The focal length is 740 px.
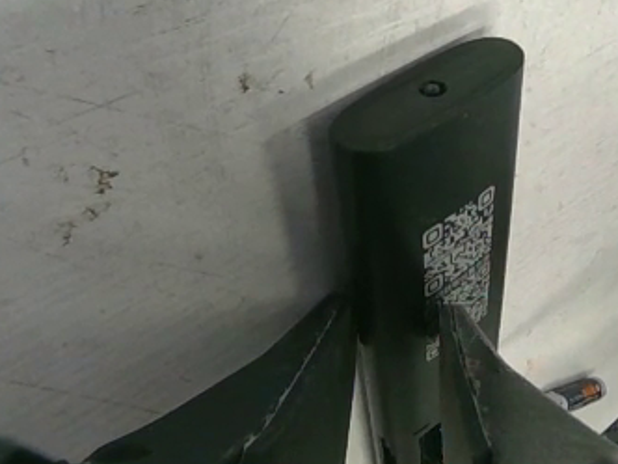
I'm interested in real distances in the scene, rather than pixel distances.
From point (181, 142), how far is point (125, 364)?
0.04 metres

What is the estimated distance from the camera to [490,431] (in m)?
0.08

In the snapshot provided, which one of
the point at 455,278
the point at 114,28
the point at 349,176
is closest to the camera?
the point at 114,28

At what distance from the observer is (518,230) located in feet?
0.59

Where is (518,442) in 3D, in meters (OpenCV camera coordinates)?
(0.023, 0.023, 0.076)

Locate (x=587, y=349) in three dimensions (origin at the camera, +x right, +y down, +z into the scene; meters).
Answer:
(0.105, 0.045, 0.266)

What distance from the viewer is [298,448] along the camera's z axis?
89 millimetres

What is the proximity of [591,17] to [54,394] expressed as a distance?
4.89 inches

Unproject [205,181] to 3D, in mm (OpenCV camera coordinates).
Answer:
(-15, -8, 113)

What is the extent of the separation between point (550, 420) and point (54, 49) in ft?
0.24

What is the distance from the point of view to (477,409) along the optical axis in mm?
88

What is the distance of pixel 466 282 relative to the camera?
0.15 metres

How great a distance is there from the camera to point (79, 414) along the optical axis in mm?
125

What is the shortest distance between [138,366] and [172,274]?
0.02 meters

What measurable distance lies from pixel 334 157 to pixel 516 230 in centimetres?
7.9

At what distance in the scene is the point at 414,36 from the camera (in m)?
0.12

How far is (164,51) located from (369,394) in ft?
0.31

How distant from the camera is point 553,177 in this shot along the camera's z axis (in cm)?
17.7

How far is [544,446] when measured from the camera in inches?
2.96

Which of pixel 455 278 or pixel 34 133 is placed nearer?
pixel 34 133

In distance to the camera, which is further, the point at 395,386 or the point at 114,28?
the point at 395,386

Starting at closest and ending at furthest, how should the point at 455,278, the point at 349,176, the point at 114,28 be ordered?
the point at 114,28 < the point at 349,176 < the point at 455,278
